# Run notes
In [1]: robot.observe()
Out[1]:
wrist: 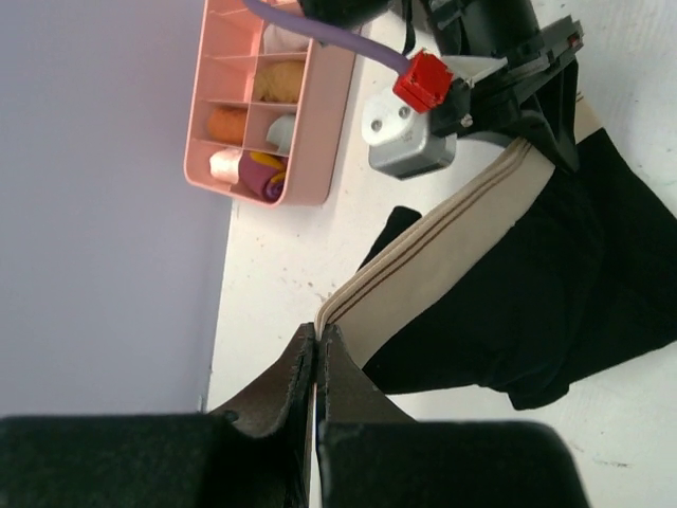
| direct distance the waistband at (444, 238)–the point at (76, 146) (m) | 0.535 |
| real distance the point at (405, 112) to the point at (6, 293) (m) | 0.552 |
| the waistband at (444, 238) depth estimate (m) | 0.180 |
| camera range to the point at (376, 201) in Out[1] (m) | 0.491 |
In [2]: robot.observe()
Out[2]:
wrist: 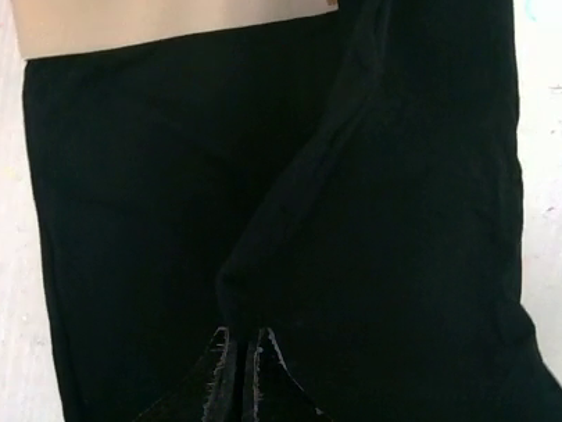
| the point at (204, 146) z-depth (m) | 0.220 |
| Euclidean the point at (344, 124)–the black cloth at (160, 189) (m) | 0.079 |
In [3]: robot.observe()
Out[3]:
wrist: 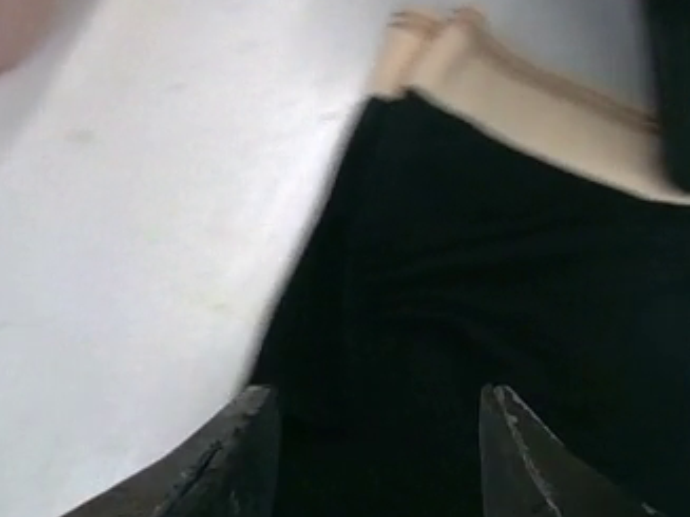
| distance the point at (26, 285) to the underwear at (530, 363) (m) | 0.166 |
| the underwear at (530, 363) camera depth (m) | 0.277 |
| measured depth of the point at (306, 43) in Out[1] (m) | 0.495 |
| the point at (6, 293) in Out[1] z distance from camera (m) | 0.503 |
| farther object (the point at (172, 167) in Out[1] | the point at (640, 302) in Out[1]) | point at (172, 167) in Out[1] |
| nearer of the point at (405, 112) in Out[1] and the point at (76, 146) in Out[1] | point at (405, 112) in Out[1] |
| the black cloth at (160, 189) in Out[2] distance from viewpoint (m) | 0.219 |
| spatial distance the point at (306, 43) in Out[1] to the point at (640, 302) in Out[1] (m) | 0.440 |
